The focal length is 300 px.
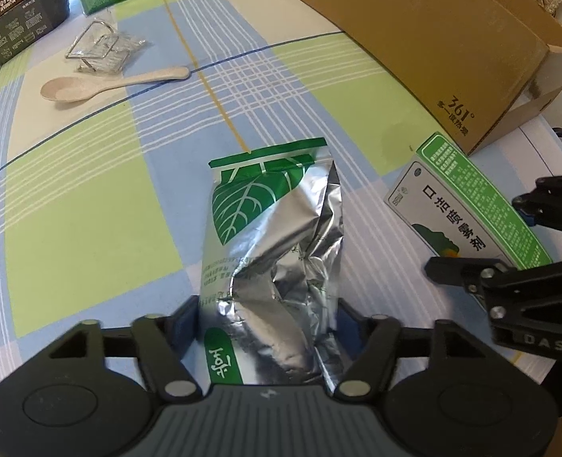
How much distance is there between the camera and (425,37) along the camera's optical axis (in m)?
0.19

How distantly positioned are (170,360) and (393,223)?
16.3cm

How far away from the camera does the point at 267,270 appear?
0.415 ft

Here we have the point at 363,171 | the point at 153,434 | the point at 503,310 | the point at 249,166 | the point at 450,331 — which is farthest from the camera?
the point at 363,171

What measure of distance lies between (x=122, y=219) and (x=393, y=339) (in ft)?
0.58

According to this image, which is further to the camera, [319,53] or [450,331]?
[319,53]

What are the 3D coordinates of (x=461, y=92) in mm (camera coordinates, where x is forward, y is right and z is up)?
(187, 145, 108)

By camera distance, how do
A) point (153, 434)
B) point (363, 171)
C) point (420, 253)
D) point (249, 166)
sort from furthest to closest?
point (363, 171) > point (420, 253) > point (249, 166) > point (153, 434)

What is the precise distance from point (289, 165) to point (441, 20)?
0.571ft

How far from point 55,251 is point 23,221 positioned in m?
0.05

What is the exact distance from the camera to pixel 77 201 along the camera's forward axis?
185 mm

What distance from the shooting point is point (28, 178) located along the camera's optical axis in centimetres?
19.0

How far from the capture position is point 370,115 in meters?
0.23

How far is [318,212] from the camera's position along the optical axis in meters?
0.14

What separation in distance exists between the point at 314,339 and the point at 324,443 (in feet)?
0.25

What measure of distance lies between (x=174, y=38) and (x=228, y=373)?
318mm

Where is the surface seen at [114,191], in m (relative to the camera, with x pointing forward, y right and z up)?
(0.189, -0.119, 0.027)

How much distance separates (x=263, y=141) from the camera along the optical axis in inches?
8.24

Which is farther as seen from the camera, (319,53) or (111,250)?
(319,53)

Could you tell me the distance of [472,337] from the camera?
0.07m

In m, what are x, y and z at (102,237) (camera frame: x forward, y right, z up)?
(0.175, -0.120, -0.006)

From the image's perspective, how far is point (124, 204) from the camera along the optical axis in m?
0.18
